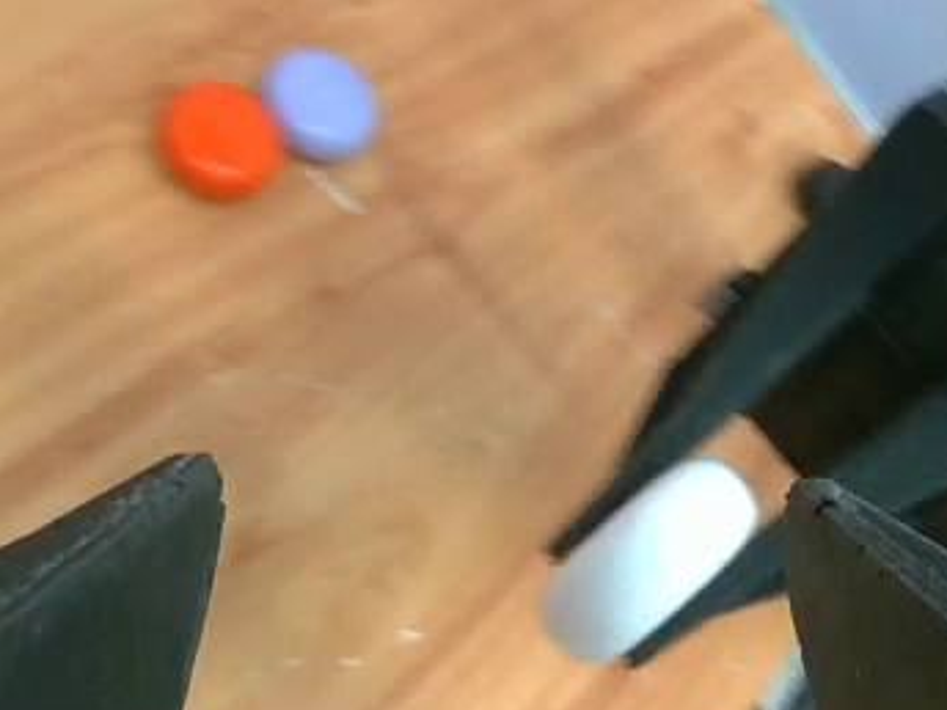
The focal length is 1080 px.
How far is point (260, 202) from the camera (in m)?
0.435
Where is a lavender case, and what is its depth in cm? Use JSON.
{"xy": [323, 103], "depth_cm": 44.5}
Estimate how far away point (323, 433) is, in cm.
41.3
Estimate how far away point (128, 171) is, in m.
0.408
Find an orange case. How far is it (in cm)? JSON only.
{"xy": [221, 138], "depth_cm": 41.2}
